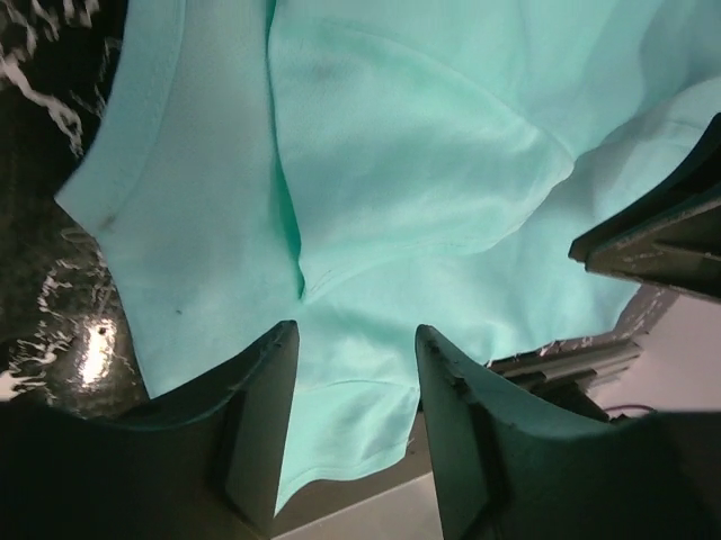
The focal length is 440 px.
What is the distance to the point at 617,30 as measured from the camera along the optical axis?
0.231 m

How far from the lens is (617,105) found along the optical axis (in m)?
0.254

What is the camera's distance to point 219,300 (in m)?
0.186

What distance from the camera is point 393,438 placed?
1.076ft

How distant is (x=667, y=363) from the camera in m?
0.758

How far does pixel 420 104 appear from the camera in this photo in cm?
18.5

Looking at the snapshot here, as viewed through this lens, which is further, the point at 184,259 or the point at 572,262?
the point at 572,262

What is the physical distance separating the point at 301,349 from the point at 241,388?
14.5 centimetres

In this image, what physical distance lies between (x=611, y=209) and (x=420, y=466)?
31.3 cm

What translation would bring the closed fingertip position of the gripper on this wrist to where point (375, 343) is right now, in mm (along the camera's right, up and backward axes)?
(10, -23, -119)

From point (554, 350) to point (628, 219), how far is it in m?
0.285

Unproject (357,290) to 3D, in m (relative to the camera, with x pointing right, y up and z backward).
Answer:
(-0.002, -0.009, -0.236)

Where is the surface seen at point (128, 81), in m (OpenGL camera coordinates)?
(-0.068, 0.056, -0.127)

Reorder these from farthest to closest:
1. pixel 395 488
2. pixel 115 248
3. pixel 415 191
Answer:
pixel 395 488 → pixel 415 191 → pixel 115 248

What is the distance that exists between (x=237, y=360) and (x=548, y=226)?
27.3 cm

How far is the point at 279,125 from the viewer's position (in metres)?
0.160

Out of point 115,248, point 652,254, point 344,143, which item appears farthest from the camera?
point 652,254

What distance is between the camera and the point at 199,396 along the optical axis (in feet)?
0.261

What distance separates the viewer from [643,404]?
79.1cm

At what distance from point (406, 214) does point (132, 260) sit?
0.116m

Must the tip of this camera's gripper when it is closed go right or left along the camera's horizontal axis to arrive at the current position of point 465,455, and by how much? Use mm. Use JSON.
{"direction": "right", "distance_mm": 21}

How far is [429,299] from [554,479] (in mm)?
232

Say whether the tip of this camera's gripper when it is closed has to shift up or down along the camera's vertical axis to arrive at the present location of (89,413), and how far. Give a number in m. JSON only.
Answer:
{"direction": "down", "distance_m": 0.041}

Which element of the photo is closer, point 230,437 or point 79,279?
point 230,437

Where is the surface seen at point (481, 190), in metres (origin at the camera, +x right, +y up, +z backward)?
(0.059, 0.041, -0.217)

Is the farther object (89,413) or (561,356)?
(561,356)

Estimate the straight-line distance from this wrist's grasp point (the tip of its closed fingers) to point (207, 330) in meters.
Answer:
0.076
